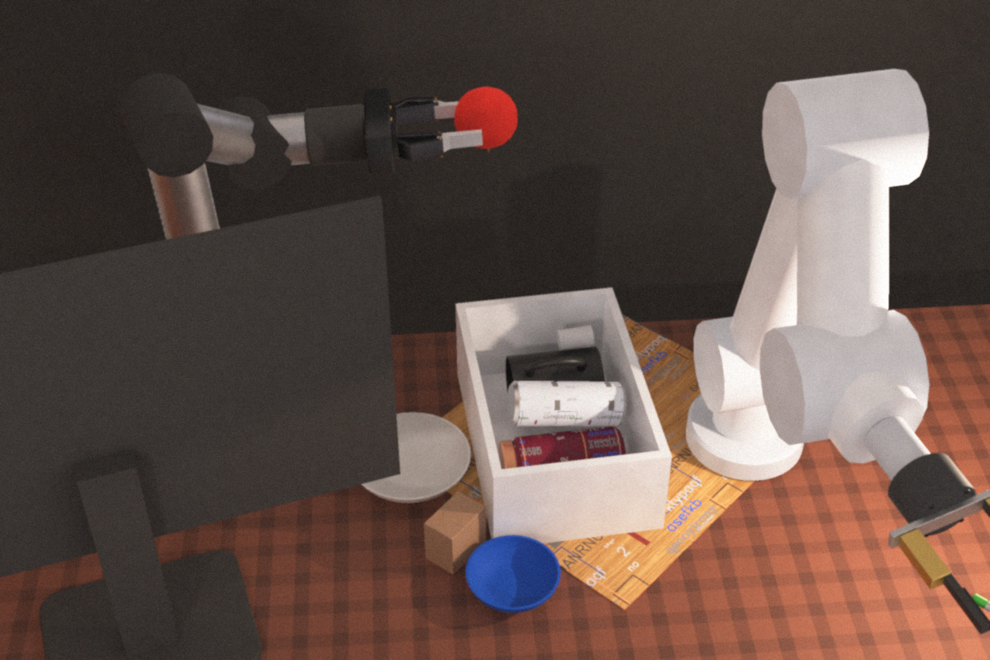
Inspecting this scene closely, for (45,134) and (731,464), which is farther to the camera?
(45,134)

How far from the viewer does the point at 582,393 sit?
164.0cm

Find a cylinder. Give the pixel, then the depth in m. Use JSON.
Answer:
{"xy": [575, 338], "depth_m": 1.741}

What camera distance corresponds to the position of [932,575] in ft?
3.75

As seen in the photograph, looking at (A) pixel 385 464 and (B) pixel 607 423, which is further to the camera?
(B) pixel 607 423

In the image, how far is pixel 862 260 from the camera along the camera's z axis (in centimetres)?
127.2

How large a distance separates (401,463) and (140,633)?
1.253ft

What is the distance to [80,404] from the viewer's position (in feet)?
4.23

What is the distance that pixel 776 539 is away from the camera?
162.1cm

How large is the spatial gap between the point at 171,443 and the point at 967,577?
88.9 centimetres

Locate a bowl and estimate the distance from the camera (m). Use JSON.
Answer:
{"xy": [425, 459], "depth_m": 1.710}

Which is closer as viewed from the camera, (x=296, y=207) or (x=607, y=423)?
(x=607, y=423)

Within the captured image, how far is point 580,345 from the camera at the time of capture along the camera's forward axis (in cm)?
174.7

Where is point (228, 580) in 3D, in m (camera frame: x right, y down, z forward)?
(-0.297, 0.279, 1.565)

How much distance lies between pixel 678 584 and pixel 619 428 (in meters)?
0.25

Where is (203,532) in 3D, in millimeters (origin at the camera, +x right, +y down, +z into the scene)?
(-339, 235, 1631)

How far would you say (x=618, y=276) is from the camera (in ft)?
7.56

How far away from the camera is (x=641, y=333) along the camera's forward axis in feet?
6.21

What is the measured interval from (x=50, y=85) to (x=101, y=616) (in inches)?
32.90
